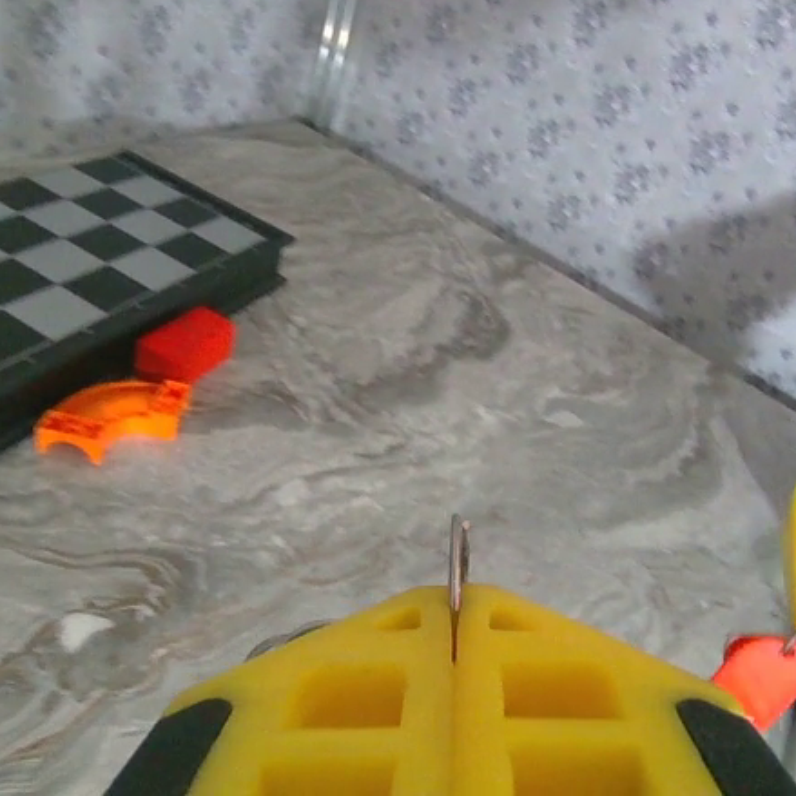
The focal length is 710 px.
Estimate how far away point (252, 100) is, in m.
0.862
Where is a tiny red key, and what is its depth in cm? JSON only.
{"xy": [767, 677], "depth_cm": 19.6}
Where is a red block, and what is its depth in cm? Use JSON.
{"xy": [187, 347], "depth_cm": 44.9}
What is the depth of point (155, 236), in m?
0.515
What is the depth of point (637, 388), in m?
0.631
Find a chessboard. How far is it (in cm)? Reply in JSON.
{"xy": [2, 298], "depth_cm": 41.5}
